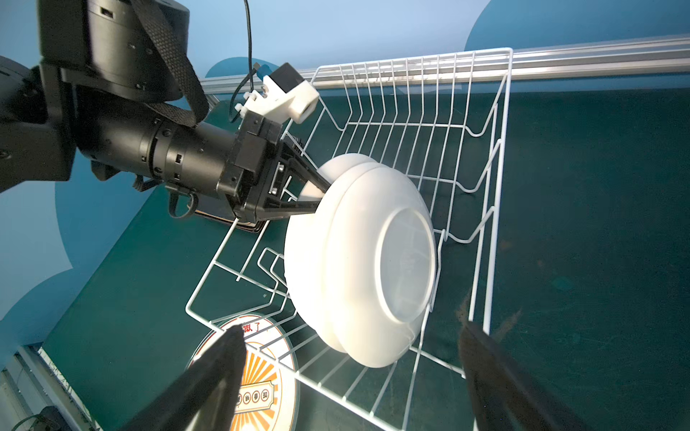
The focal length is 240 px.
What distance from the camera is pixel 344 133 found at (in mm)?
518

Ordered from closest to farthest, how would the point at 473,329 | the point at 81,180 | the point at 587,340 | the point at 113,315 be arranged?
the point at 473,329 < the point at 587,340 < the point at 113,315 < the point at 81,180

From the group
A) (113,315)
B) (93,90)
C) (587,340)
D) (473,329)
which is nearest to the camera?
(473,329)

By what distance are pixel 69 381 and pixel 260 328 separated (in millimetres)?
437

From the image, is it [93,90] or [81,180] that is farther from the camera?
[81,180]

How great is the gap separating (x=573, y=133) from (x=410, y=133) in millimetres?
245

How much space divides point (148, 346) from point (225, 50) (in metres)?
0.640

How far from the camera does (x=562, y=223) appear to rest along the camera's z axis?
31.9 centimetres

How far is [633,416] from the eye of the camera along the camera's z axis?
0.752 feet

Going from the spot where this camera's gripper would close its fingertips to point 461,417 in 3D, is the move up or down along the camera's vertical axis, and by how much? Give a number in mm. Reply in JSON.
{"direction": "down", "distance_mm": 171}

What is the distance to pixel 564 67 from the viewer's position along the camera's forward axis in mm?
343

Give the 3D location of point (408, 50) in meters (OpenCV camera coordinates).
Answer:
(0.120, -0.268, 0.460)

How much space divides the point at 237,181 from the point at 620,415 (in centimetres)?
40.3

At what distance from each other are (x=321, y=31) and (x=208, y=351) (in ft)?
1.817

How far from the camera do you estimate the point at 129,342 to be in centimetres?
46.0

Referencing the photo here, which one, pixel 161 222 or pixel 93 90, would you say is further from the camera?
pixel 161 222

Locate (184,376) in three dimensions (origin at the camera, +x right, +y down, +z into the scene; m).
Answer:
(-0.045, 0.046, 0.067)

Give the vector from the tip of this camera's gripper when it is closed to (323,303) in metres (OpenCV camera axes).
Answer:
(-0.019, 0.033, 0.118)

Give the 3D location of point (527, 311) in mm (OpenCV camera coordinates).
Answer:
(218, 124, 289)

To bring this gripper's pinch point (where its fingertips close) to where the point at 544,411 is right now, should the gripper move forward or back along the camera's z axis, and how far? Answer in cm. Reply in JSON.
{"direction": "back", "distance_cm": 3.8}

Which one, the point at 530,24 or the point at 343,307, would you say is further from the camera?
the point at 530,24

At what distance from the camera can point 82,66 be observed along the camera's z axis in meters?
0.152

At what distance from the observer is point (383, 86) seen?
0.474 meters

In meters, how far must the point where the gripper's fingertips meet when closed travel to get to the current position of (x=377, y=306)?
0.148

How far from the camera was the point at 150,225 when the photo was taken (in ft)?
1.988

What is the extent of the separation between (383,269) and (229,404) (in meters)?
0.171

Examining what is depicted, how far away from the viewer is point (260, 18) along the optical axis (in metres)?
0.519
